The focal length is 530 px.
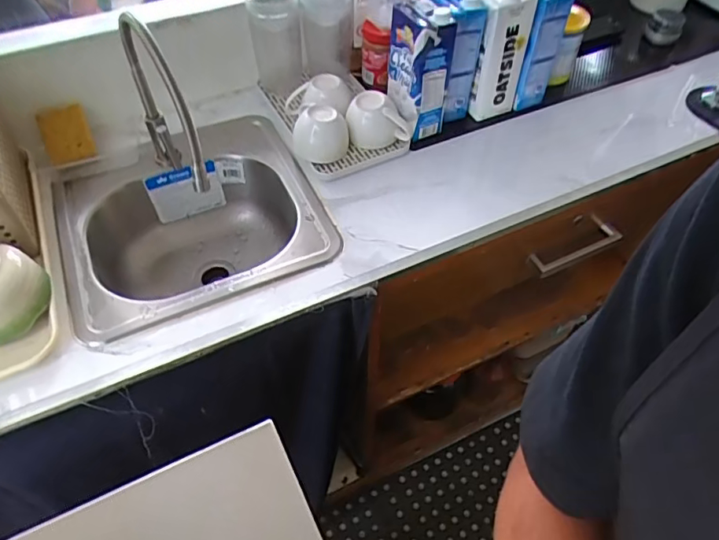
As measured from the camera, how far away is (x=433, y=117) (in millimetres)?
845

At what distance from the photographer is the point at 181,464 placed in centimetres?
53.6

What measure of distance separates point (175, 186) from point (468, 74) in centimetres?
50.5

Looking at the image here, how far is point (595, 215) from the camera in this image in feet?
2.881

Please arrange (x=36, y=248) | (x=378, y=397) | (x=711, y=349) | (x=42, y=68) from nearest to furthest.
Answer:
(x=711, y=349) → (x=36, y=248) → (x=42, y=68) → (x=378, y=397)

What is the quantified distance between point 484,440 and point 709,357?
1.261 meters

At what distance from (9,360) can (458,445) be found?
1043 mm

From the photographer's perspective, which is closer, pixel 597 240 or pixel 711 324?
pixel 711 324

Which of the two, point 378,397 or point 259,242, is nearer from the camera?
point 259,242

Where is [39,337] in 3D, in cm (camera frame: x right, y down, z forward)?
(-39.2, 8.2, 64.5)

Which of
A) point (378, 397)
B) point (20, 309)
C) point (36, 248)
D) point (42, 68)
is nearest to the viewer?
point (20, 309)

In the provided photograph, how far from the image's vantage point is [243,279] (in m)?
0.701

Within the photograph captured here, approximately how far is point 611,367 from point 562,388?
1.81 inches

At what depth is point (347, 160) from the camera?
0.832 metres

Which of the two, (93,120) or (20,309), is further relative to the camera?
(93,120)

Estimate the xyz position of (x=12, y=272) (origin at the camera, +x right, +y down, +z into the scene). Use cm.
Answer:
(-41.2, 0.3, 62.4)

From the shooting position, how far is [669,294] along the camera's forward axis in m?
0.226

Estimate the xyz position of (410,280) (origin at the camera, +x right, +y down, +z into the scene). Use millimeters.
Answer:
(72, 15, 745)

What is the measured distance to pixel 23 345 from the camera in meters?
0.637

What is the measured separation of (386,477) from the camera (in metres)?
1.294

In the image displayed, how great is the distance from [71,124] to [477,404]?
109.7cm

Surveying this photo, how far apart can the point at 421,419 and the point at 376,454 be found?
0.139m

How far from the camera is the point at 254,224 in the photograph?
0.911m
